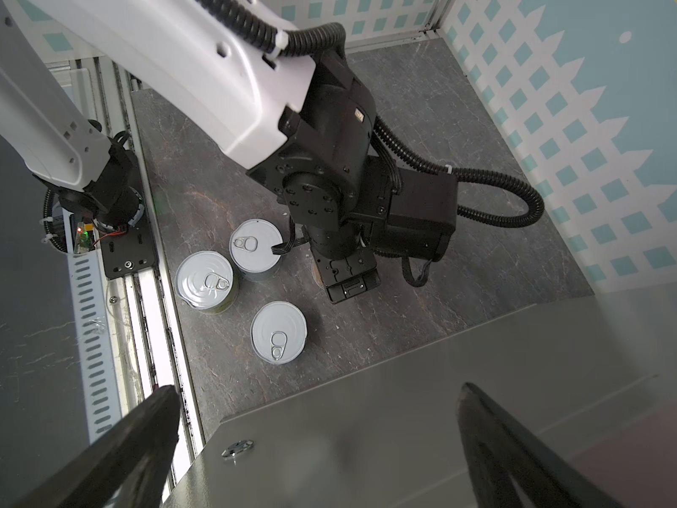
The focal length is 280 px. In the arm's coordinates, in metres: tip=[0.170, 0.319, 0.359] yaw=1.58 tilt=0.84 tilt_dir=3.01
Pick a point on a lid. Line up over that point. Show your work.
Lid: at (278, 325)
Where the gripper would land: (277, 368)
Gap right in the image ≈ -0.005 m
Gap up in the image ≈ 0.052 m
Image right, in the arm's axes = (cos(yaw), sin(yaw)) = (cos(1.58), sin(1.58)) = (-0.009, 1.000)
Image up, in the arm's axes = (-sin(yaw), cos(yaw)) = (-1.000, -0.009)
Move = gap right × image right + gap up × image up = -0.005 × (-0.009, 1.000) + 0.052 × (-1.000, -0.009) = (-0.052, -0.005) m
Target = tip + move = (0.170, 0.319) + (-0.052, -0.005) = (0.118, 0.314) m
Distance to move = √((-0.052)² + (-0.005)²) = 0.052 m
Already lined up (within 0.02 m)? 0.052 ≥ 0.02, so no
